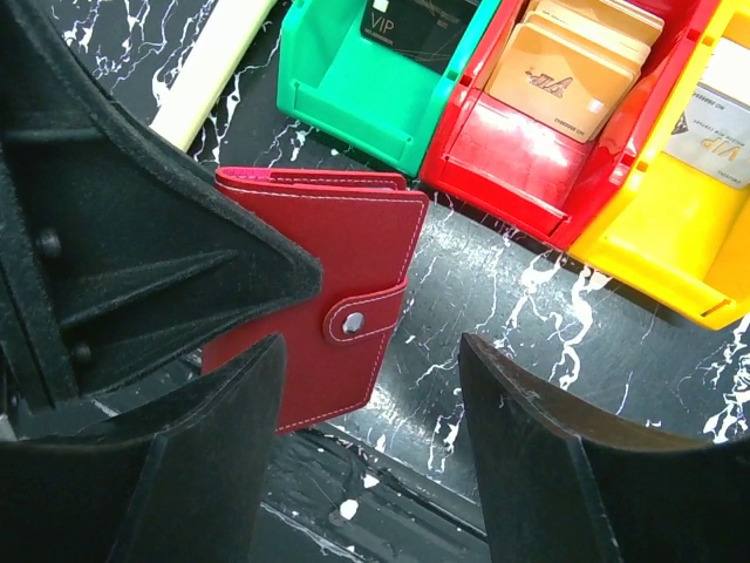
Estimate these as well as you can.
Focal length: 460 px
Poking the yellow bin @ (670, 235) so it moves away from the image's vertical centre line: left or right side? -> left
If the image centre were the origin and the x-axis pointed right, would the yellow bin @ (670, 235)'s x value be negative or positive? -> positive
